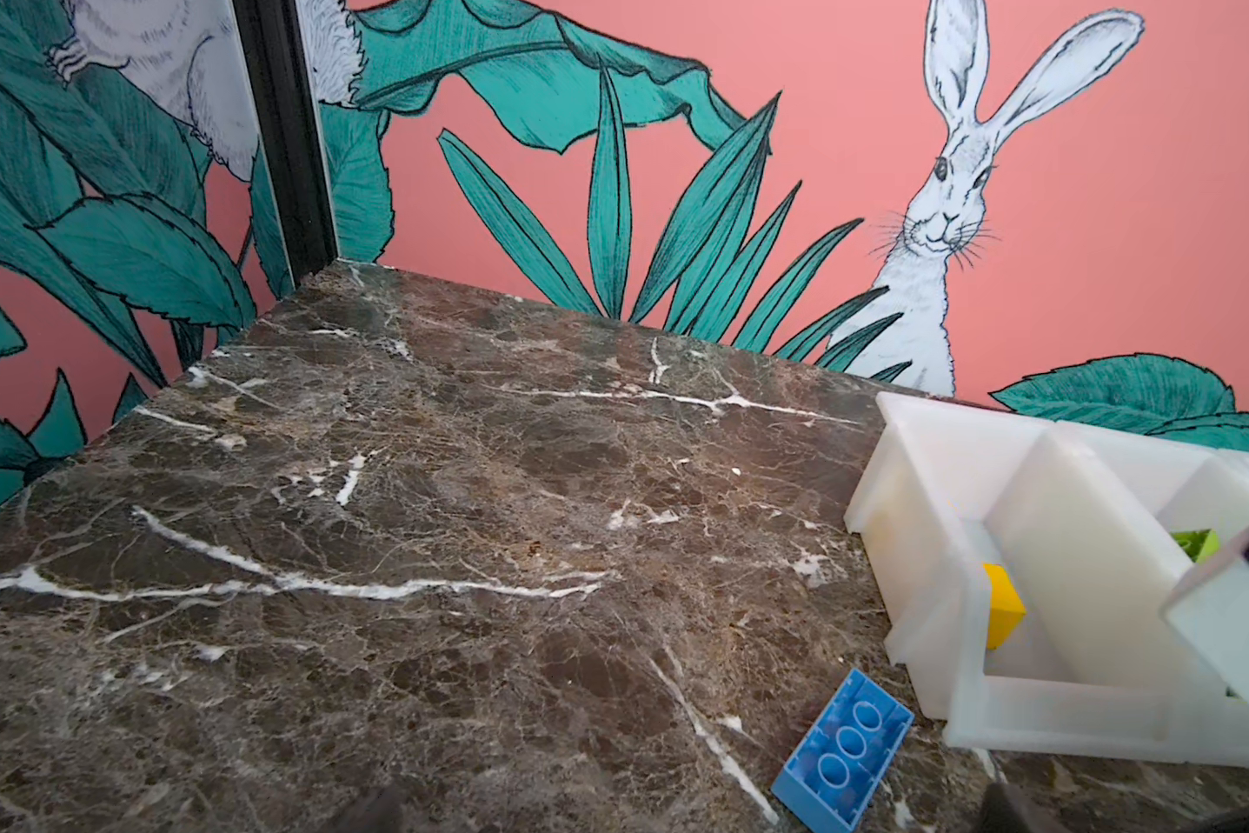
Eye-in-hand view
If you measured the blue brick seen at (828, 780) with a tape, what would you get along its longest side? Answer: About 6.8 cm
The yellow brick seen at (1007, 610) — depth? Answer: About 30.7 cm
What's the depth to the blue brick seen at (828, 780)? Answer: About 24.2 cm
